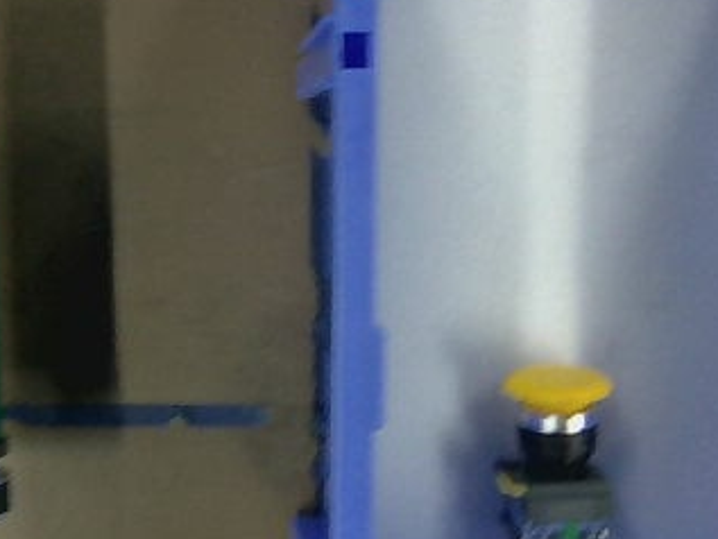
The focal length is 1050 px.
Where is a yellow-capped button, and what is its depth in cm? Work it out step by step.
Position in the image: (549, 390)
Opposite edges: (503, 389), (612, 389)
Span in the image = 612 - 503 = 109 px
Physical span ~ 3.9 cm
Distance from the camera = focal length * physical span / span in the image = 1050 * 3.9 / 109 = 37.6 cm
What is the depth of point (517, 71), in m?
0.40
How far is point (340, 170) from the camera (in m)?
0.30
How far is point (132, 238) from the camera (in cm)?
43.9
